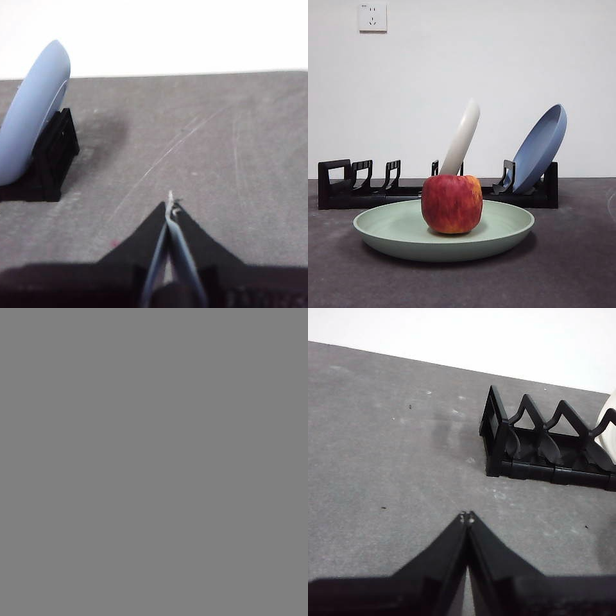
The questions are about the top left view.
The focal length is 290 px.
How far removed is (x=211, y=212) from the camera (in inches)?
13.88

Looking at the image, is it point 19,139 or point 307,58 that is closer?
point 19,139

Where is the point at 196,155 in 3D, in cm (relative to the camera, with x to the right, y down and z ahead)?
(6.7, 0.3, 45.2)

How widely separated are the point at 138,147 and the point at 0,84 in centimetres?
46.0

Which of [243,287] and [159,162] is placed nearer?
[243,287]

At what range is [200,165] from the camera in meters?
0.430

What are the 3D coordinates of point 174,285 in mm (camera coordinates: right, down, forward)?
(6, 41, 91)

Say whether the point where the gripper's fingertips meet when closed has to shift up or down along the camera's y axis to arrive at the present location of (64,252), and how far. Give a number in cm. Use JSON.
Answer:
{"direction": "down", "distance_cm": 8.0}

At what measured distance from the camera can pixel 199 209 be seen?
35.9 centimetres

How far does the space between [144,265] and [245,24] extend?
721 millimetres

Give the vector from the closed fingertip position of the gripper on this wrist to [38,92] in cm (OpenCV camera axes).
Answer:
(-12.3, -8.7, 16.4)

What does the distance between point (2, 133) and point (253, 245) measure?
0.280 meters

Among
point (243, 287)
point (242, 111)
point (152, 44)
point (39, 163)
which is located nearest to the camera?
point (243, 287)

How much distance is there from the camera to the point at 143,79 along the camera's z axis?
725 mm

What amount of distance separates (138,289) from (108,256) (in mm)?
22

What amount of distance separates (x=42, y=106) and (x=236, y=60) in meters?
0.560

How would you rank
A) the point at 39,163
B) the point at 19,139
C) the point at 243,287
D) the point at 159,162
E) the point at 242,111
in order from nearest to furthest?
the point at 243,287
the point at 19,139
the point at 39,163
the point at 159,162
the point at 242,111

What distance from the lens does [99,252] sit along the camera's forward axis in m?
0.314

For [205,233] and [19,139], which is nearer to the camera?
[205,233]

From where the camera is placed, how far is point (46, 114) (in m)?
0.327

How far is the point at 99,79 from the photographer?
2.409 feet

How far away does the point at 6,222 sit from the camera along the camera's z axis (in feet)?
1.171

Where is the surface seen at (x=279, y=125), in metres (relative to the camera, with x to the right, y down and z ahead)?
(0.228, -0.051, 0.514)

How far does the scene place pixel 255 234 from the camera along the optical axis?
0.321 m

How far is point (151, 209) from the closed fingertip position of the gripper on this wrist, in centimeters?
23.4

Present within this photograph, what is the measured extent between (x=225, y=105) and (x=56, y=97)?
36.2cm

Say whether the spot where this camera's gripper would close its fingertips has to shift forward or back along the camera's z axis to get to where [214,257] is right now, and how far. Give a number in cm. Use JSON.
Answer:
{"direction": "back", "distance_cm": 5.2}
